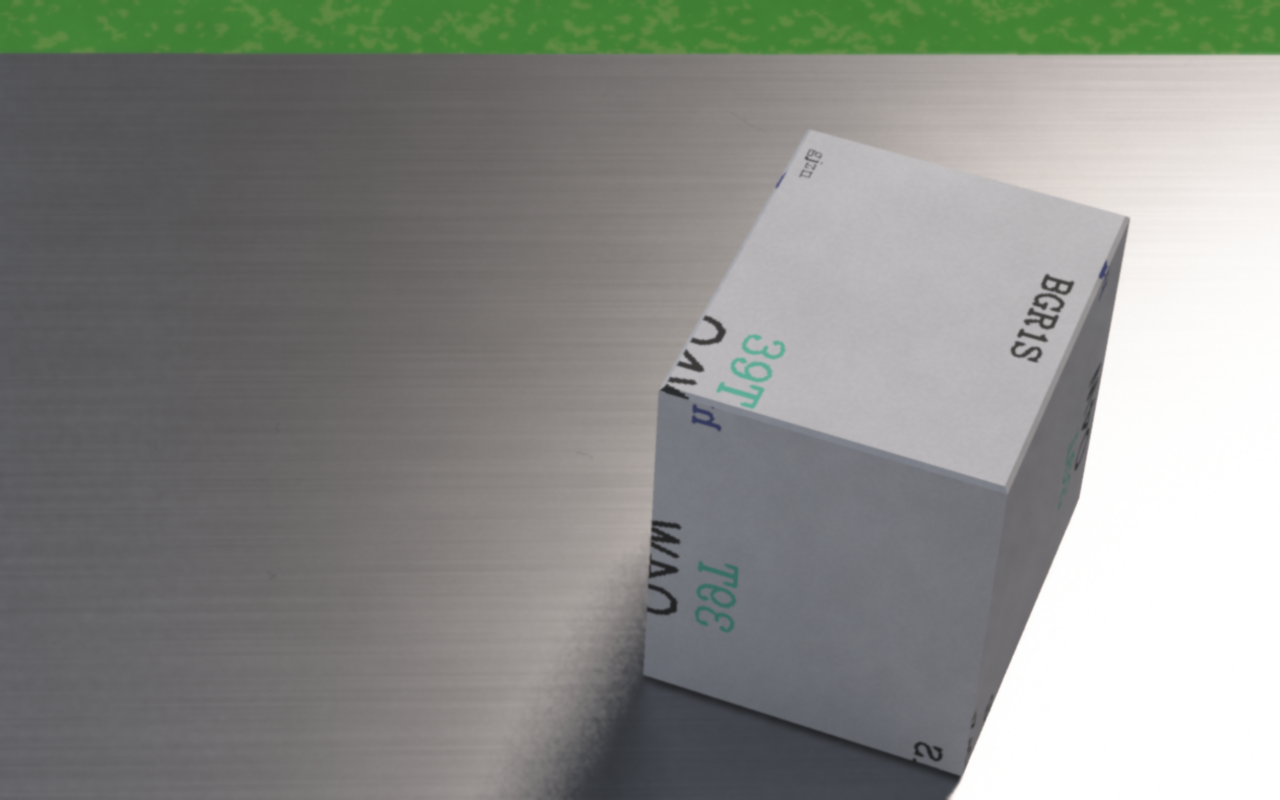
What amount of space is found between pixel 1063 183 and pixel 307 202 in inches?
6.14

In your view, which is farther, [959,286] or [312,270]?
[312,270]

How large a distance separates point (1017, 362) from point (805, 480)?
4.0 cm

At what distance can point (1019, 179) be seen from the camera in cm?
69.4

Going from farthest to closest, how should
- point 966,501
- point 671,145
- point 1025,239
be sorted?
point 671,145 → point 1025,239 → point 966,501

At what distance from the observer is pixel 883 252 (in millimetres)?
568

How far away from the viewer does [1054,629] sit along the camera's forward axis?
60.3 cm

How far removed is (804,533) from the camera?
552 millimetres

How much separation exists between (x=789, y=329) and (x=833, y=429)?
0.024 meters

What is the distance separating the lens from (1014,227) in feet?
1.883

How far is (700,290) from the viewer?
26.20 inches

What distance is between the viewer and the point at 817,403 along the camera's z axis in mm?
541

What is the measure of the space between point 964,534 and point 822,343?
4.0 cm

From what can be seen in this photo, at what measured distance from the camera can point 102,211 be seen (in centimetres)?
67.6

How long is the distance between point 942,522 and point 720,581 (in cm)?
4.7

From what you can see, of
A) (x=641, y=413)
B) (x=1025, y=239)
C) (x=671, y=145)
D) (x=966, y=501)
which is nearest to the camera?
(x=966, y=501)

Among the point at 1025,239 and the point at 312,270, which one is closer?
the point at 1025,239

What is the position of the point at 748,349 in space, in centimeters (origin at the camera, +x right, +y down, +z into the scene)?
(1.8, -0.8, 54.9)

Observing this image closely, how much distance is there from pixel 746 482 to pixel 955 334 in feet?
0.140

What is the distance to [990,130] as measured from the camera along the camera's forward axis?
2.313 ft

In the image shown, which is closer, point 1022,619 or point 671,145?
point 1022,619

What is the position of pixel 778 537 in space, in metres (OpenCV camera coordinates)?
(0.023, 0.023, 0.555)

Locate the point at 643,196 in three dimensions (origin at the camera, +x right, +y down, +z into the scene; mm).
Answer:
(1, -42, 686)
